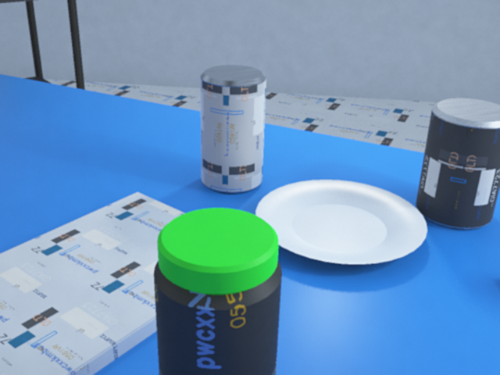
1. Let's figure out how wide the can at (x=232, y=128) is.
6.3 centimeters
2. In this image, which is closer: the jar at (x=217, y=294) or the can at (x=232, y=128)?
The jar
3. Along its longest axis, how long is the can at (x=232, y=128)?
13.2 centimeters
